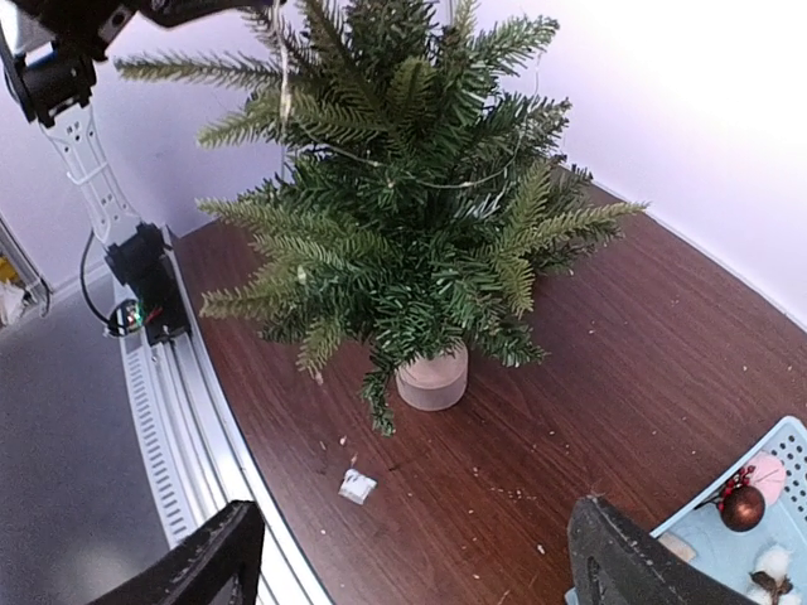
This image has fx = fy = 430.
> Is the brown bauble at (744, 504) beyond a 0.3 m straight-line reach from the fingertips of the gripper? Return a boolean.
true
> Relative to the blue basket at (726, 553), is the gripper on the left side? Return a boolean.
true
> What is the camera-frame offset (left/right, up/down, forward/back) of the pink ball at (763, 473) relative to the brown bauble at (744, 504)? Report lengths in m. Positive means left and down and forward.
(-0.034, -0.022, +0.012)
